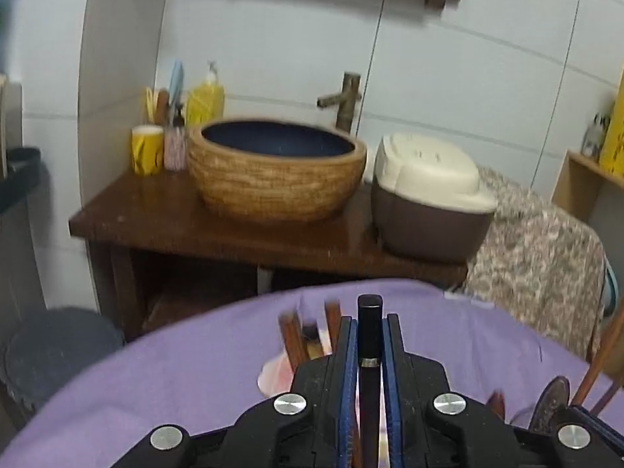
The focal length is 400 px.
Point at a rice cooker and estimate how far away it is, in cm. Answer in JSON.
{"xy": [432, 203], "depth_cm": 66.6}
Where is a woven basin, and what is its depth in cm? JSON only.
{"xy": [258, 168], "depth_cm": 66.4}
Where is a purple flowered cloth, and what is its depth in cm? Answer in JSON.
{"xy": [189, 374], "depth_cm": 38.2}
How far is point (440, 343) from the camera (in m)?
0.514
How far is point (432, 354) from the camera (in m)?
0.490
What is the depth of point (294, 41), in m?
0.971
